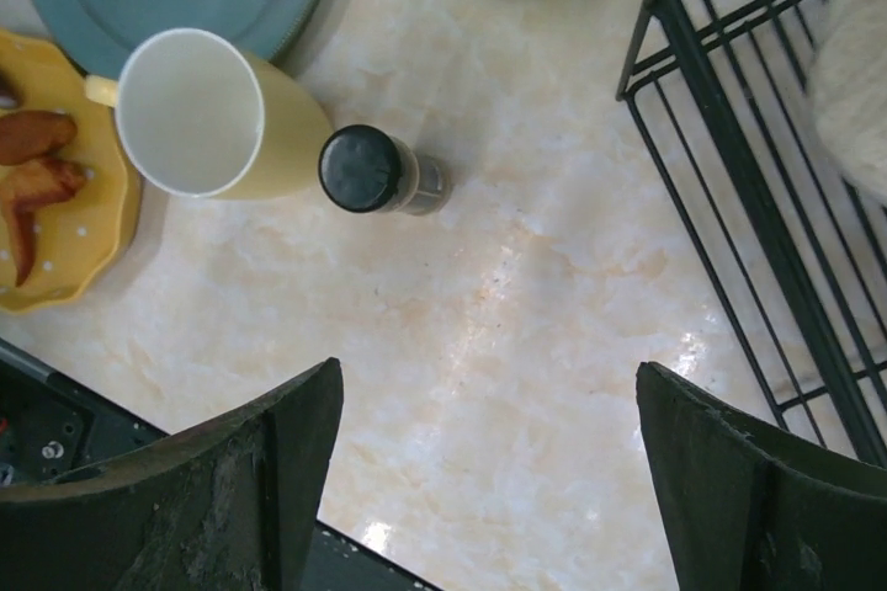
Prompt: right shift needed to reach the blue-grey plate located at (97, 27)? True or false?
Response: false

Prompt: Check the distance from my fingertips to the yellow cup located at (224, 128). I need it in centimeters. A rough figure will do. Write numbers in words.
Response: twenty-seven centimetres

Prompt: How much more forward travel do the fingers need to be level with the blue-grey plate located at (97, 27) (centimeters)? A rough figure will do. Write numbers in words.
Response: twenty-nine centimetres

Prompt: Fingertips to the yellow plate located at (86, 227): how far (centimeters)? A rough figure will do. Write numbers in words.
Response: thirty-eight centimetres

